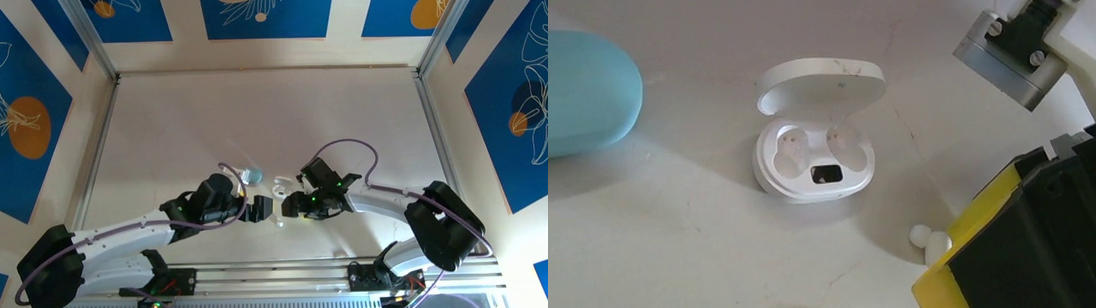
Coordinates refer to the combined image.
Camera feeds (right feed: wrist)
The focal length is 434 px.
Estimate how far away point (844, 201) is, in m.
0.219
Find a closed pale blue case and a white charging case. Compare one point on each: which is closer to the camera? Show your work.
Closed pale blue case: at (567, 93), depth ~ 14.6 cm
White charging case: at (814, 153), depth ~ 19.8 cm
Compare the depths: 14.6 < 19.8
Closer to the camera: closed pale blue case
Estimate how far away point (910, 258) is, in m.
0.229
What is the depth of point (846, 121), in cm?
21.3
